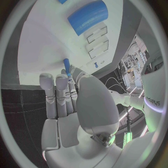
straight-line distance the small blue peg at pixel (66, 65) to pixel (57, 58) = 1.4 in
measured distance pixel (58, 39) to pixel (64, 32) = 0.7 in
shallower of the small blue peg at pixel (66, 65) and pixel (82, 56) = the small blue peg at pixel (66, 65)
